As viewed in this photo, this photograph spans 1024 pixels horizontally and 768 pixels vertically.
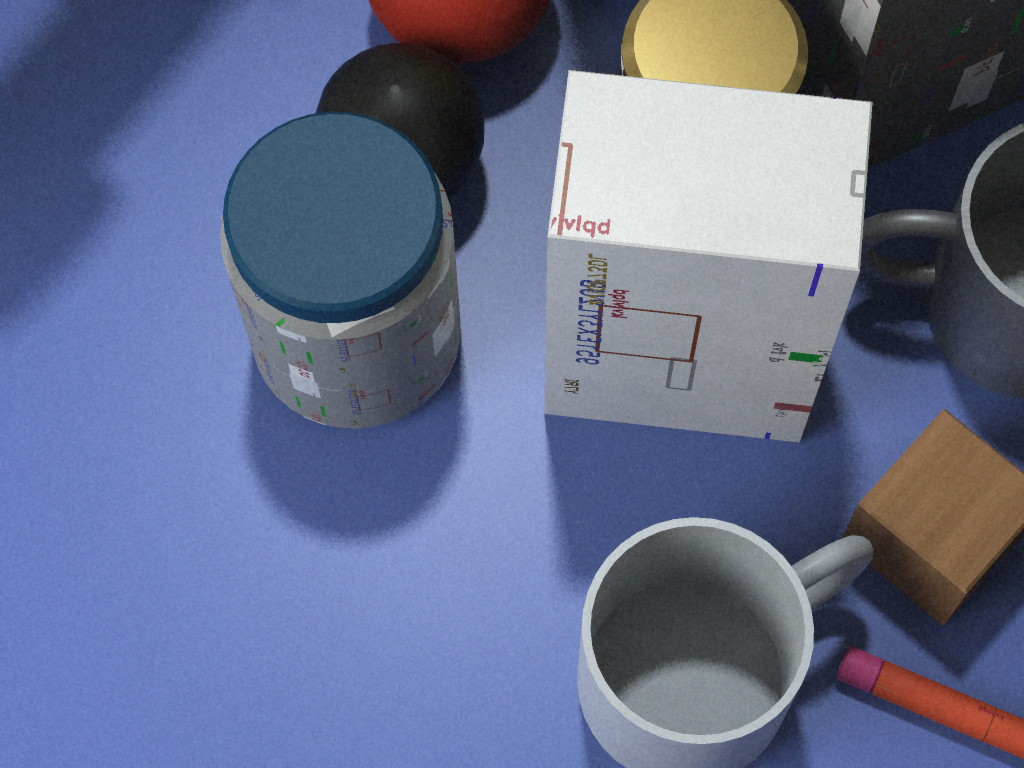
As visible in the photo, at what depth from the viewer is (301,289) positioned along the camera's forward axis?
0.77m

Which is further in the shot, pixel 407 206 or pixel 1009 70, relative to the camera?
pixel 1009 70

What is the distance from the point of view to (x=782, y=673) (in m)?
0.83

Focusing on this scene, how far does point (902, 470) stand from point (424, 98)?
0.23m

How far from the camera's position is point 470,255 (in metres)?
0.90

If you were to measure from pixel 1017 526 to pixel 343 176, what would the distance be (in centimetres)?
27.1

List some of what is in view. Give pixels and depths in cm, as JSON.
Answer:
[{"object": "jar", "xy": [343, 268], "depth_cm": 76.7}, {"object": "box", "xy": [700, 252], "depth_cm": 71.4}]

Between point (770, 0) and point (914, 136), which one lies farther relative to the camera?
point (914, 136)

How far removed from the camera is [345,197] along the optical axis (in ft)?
2.55

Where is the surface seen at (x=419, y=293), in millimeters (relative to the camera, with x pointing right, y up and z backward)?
(-32, 31, -783)

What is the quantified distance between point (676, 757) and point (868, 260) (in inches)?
8.21

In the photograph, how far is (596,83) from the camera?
2.409ft

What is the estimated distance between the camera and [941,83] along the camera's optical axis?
86.3 centimetres

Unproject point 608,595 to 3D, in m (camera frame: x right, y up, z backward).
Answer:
(0.035, -0.076, -0.813)

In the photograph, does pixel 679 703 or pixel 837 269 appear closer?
pixel 837 269

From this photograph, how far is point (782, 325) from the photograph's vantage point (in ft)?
2.50

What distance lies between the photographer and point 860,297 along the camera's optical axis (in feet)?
2.93

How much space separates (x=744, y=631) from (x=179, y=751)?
0.704 feet
